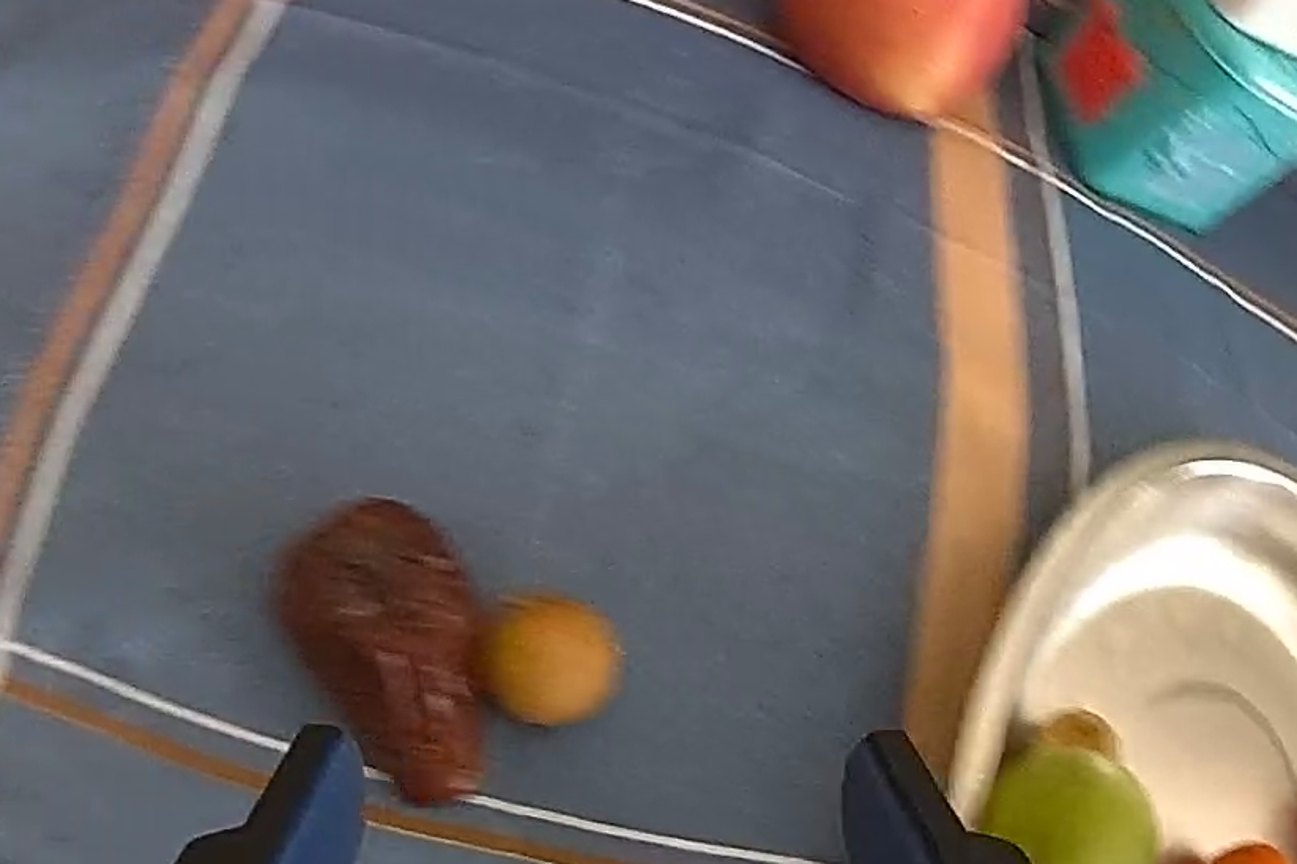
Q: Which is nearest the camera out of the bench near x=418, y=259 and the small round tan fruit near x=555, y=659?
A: the small round tan fruit
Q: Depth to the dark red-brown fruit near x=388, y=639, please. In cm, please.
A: around 16 centimeters
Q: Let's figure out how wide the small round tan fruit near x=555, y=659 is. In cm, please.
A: around 3 centimeters
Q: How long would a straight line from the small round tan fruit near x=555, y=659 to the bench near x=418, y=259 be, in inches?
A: around 4 inches
